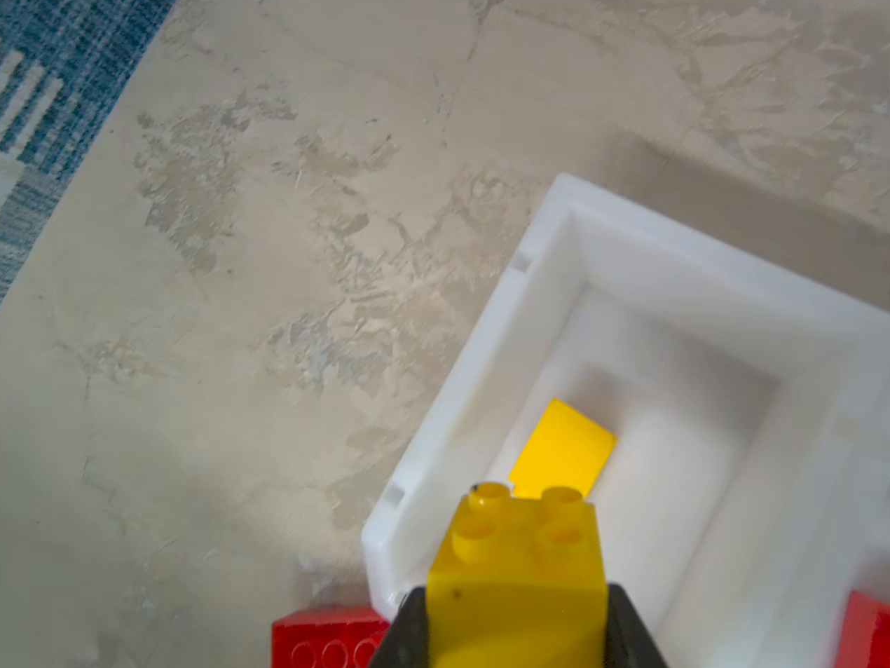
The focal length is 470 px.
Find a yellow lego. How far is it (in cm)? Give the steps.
Location: (516, 594)
Opposite edges: (429, 629), (604, 629)
Size in the image = 604 - 429 = 175 px
Real size ≈ 3.1 cm
Distance = focal length · real size / size in the image = 470 · 3.1 / 175 = 8.3 cm
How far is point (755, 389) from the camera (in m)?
0.215
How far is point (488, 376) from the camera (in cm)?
17.4
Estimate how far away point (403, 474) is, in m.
0.166
